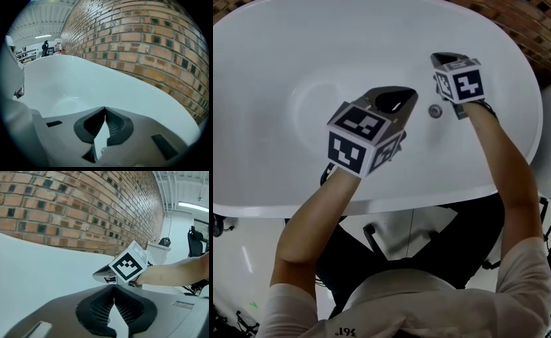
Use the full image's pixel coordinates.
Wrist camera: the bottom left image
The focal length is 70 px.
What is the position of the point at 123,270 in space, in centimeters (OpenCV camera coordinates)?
(4.4, 3.8, 14.8)

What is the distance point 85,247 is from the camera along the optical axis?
17.79 inches

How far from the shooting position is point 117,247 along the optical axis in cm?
66.9

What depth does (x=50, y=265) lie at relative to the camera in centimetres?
29.9

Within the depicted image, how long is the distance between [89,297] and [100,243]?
0.469m

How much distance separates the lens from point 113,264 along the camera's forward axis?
0.156 meters

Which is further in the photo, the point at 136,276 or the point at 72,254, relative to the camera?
the point at 72,254

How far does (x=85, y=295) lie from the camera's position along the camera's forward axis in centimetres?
7.5

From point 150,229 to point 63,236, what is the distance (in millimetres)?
1543

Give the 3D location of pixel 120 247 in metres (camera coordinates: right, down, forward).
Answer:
(0.174, -0.078, 0.700)

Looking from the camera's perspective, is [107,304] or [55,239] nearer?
[107,304]

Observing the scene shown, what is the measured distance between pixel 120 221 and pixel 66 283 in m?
0.637

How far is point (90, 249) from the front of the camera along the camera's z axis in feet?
1.603

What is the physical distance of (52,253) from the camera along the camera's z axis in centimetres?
29.8

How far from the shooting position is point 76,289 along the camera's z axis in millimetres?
416

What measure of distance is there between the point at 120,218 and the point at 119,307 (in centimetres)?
62.5

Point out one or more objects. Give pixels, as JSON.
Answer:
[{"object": "strip light", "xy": [193, 206]}]

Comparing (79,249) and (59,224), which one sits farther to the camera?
(79,249)
